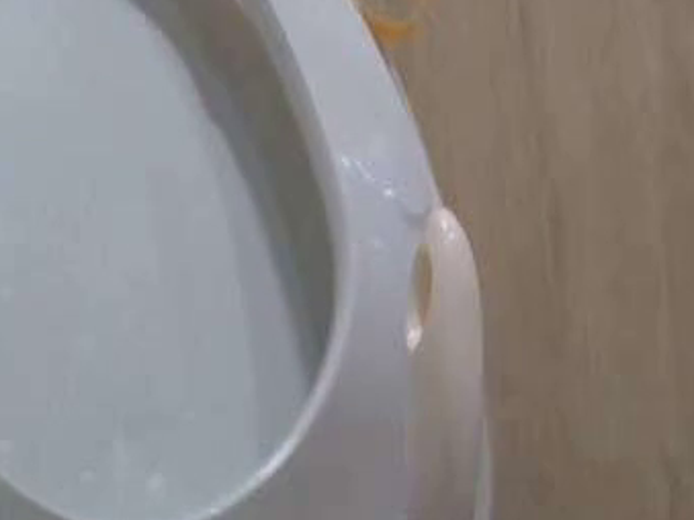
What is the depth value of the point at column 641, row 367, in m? 0.626
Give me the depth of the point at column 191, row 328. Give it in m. 0.368
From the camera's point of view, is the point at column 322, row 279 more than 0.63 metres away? Nope
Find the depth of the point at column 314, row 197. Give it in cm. 37.6
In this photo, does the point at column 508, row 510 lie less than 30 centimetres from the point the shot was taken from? Nope
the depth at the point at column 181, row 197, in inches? 15.4
